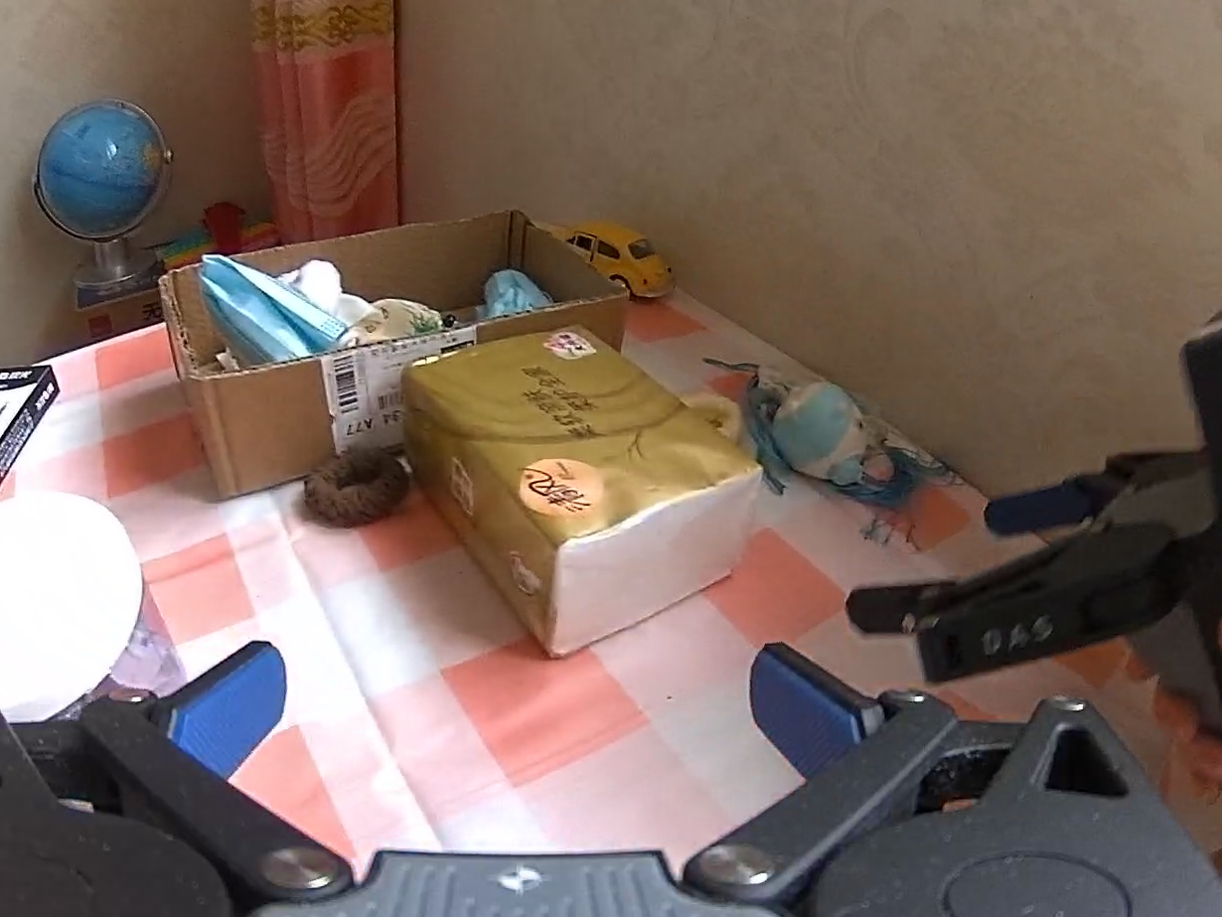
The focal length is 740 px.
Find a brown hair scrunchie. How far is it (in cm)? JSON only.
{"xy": [359, 486], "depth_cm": 34.9}
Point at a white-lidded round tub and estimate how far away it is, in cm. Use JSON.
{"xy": [16, 603], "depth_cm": 19.5}
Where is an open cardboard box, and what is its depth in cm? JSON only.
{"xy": [289, 414], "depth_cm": 32.3}
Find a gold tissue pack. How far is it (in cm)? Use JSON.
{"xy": [577, 464], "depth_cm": 26.9}
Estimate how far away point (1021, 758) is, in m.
0.067
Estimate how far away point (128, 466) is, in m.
0.361
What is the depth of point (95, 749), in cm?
8.1
